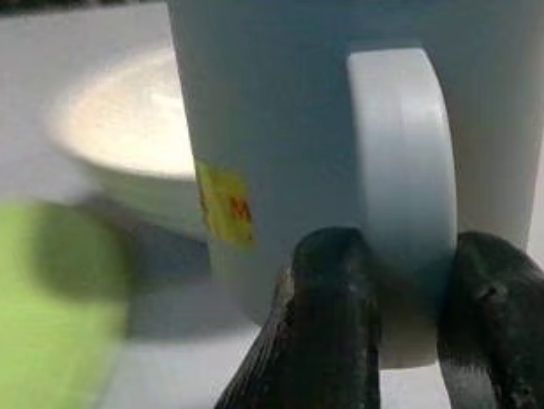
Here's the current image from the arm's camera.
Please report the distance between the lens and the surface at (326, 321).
72 mm
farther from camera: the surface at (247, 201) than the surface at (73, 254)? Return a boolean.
False
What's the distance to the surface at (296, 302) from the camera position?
78 mm
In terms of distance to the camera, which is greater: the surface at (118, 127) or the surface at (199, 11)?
The surface at (118, 127)
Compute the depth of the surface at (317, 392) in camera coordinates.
64 mm
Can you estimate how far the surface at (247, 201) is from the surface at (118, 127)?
172 mm
